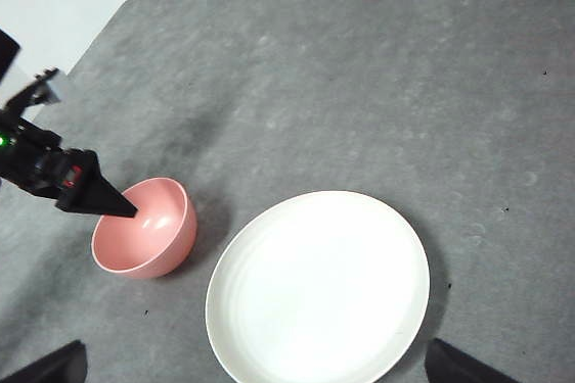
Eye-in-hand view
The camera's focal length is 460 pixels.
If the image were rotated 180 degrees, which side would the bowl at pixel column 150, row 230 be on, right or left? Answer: right
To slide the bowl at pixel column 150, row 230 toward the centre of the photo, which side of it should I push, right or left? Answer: left
